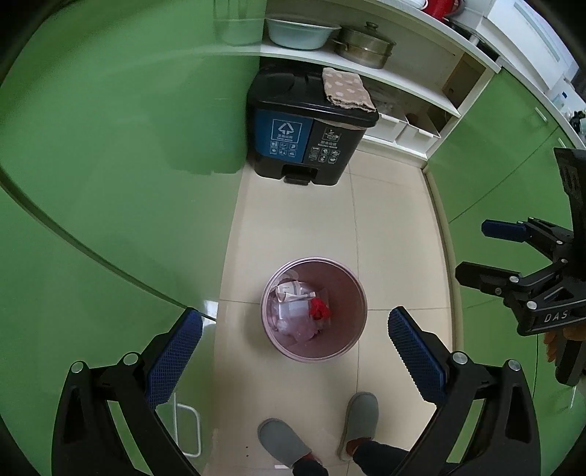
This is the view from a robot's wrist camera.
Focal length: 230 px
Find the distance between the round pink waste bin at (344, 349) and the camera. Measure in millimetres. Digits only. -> 403
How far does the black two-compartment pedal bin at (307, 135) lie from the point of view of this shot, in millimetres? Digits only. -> 656
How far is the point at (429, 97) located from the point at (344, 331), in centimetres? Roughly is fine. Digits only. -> 98
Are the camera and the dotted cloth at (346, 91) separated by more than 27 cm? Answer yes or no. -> Yes.
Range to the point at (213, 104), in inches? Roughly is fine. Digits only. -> 12
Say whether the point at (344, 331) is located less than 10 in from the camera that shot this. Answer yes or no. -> No.
